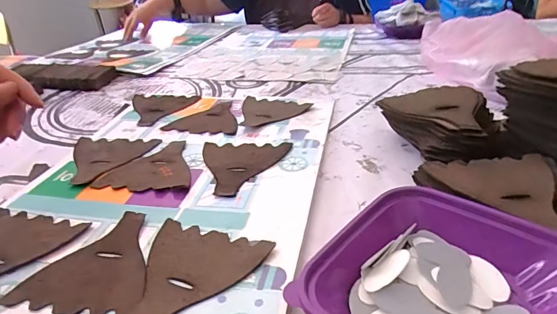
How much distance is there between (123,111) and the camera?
69.9 cm

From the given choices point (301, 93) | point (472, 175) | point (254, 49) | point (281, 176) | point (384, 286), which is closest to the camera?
point (384, 286)

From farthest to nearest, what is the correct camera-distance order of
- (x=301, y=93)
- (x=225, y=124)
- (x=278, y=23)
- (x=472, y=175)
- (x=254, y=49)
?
(x=278, y=23)
(x=254, y=49)
(x=301, y=93)
(x=225, y=124)
(x=472, y=175)

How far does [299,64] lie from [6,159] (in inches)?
23.97

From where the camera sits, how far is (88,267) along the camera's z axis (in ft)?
1.249

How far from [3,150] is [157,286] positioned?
17.93 inches

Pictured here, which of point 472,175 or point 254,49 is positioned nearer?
point 472,175

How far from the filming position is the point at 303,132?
0.592 m

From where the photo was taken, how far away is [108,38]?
1.183m

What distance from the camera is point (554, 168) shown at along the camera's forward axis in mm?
403

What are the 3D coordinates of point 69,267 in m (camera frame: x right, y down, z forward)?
(-0.210, 0.110, 0.383)

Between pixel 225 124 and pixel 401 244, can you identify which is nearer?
pixel 401 244

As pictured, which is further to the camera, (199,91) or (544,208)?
(199,91)

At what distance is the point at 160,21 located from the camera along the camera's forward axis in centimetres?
130.5

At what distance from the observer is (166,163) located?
0.541 m

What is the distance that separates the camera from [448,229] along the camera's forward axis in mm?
370

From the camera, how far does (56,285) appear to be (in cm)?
36.2

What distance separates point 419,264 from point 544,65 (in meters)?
0.283

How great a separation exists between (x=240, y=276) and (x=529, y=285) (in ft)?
0.800

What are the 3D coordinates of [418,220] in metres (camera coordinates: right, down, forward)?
(0.137, 0.062, 0.370)

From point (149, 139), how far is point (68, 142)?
0.468 ft

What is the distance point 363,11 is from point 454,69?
82.8 centimetres

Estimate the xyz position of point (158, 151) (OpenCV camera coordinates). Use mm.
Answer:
(-179, -9, 574)
